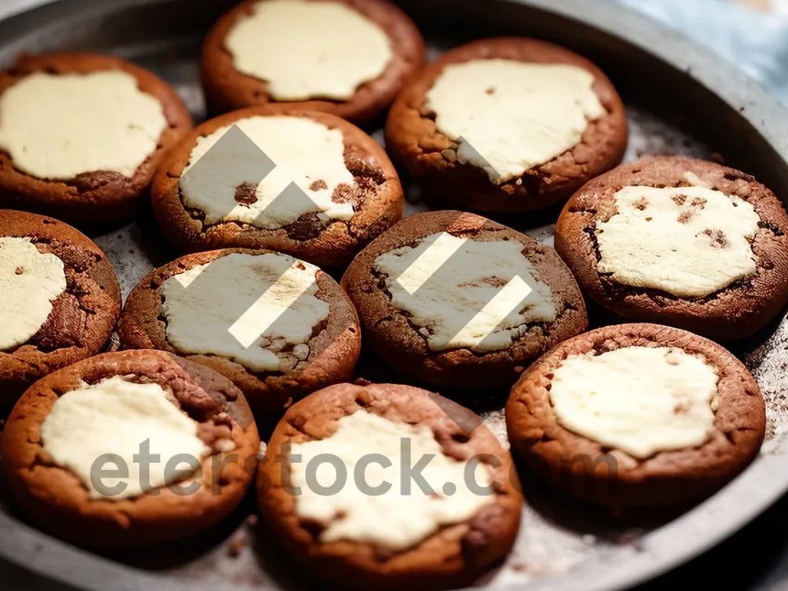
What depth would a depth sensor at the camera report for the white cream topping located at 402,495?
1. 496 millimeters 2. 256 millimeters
1. 496 millimeters
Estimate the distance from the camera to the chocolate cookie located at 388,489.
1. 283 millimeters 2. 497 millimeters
2. 497 millimeters
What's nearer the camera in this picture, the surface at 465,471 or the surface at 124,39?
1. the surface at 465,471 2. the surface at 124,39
1. the surface at 465,471
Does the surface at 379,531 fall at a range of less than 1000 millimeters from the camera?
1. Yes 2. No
1. Yes
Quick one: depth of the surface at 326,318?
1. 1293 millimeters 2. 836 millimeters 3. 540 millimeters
3. 540 millimeters
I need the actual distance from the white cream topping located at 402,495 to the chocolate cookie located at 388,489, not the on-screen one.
4 millimeters
